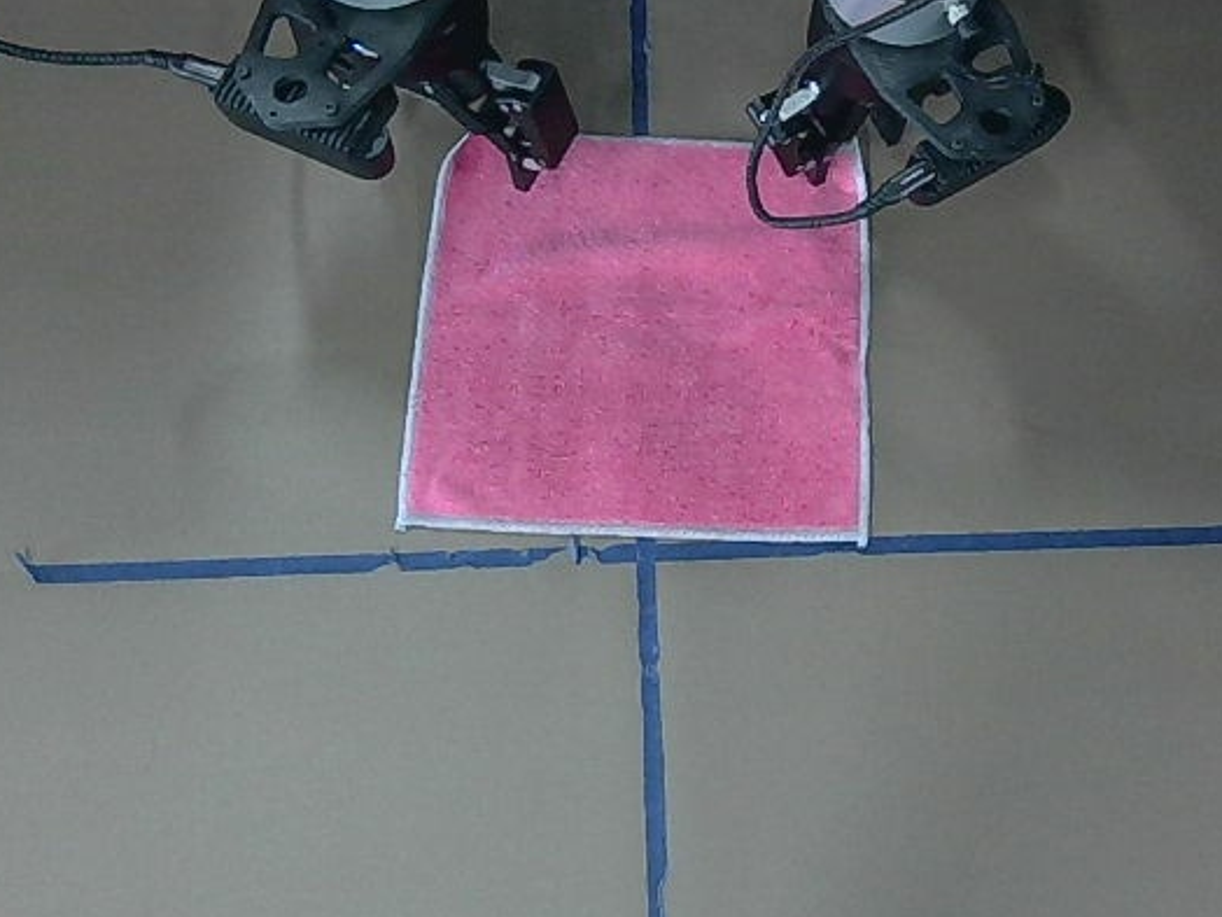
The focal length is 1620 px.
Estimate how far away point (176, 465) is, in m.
0.845
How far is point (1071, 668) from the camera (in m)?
0.816
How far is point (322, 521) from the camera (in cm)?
83.4
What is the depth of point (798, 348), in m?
0.880
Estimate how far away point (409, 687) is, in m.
0.804
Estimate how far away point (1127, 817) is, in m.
0.789
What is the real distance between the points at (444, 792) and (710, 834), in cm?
13.0
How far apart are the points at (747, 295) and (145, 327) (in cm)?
32.5
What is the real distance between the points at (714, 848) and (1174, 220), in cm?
43.5
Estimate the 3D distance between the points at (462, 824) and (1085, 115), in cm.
52.4
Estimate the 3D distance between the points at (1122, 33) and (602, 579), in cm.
45.7
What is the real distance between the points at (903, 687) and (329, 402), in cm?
33.5
